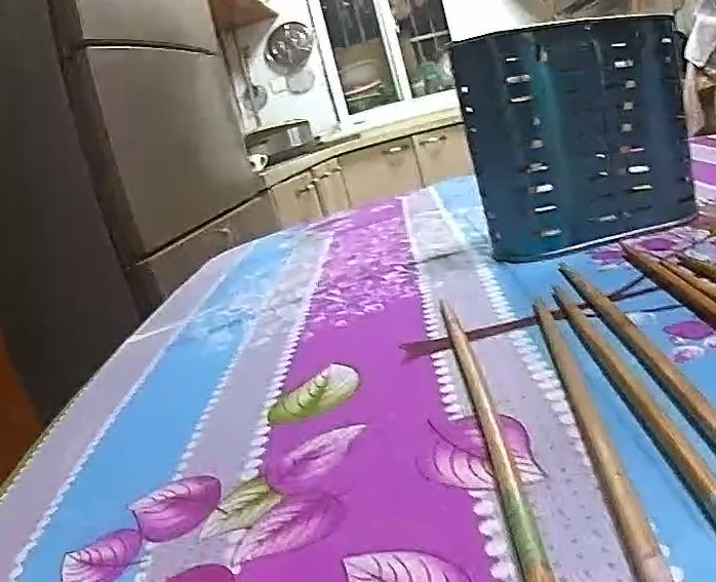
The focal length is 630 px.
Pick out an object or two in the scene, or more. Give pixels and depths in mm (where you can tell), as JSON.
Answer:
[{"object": "blue perforated utensil holder", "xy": [580, 146], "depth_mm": 355}, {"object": "fridge", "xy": [2, 87]}]

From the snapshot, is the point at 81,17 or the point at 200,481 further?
the point at 81,17

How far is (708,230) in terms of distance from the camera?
1.153 ft

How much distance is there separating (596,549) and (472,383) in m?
0.11

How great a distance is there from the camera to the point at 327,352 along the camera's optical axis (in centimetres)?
32.9

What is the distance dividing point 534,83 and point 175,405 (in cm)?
26.7

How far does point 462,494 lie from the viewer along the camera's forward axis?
0.579ft

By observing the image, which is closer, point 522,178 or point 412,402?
point 412,402

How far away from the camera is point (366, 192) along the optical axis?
10.892 feet

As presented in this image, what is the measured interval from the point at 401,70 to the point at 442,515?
3.81 meters

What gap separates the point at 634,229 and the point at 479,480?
0.840 feet

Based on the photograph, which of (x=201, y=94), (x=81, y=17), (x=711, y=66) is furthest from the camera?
(x=711, y=66)

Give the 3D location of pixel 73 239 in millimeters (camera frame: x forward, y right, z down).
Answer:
(940, -456, -103)

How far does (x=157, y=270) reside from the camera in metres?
0.95

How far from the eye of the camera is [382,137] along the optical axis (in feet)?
10.71

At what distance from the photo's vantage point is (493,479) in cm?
17.9

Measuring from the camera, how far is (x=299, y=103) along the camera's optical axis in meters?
3.63

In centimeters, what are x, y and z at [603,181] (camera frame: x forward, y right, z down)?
(36.1, 14.4, -7.2)
